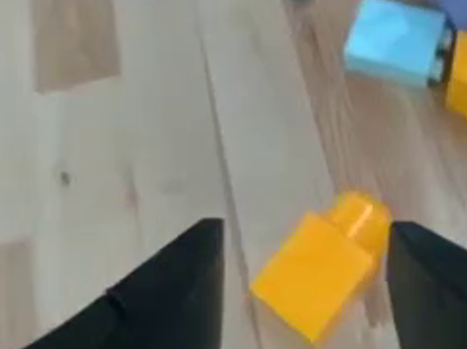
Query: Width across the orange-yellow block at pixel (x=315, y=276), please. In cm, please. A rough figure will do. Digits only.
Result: 3
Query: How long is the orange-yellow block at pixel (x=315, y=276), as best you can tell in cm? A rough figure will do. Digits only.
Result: 6
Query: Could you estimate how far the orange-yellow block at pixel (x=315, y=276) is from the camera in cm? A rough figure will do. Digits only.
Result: 23
